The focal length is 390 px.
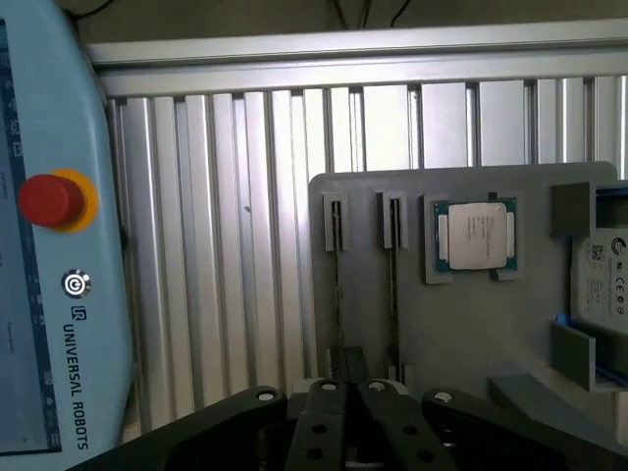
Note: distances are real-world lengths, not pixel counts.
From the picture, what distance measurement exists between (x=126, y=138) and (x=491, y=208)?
25.1cm

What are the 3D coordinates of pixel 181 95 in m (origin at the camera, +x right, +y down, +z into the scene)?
(-0.091, -0.099, 0.264)

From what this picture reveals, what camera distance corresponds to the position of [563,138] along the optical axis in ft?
0.866

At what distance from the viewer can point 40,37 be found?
0.219m

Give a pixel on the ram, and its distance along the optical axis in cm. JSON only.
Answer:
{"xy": [339, 284], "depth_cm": 26.0}

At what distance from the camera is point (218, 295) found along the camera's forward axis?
0.894ft

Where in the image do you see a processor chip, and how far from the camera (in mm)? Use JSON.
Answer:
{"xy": [476, 235], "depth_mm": 246}

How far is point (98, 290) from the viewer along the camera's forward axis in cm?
23.0

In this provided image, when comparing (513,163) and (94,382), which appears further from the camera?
(513,163)

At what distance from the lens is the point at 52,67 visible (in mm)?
220

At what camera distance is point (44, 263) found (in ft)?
0.747

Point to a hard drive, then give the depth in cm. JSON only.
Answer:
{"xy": [600, 280], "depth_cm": 22.9}

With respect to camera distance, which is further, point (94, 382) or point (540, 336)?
point (540, 336)

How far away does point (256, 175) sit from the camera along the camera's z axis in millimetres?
268

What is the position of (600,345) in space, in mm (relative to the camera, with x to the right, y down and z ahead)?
(175, 64, 232)

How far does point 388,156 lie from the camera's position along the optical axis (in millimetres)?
265

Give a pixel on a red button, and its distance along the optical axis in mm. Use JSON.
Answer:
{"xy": [54, 198], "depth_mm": 206}

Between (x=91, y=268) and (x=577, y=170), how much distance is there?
12.50 inches

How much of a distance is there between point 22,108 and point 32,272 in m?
0.097

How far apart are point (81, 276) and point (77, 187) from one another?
0.053 meters
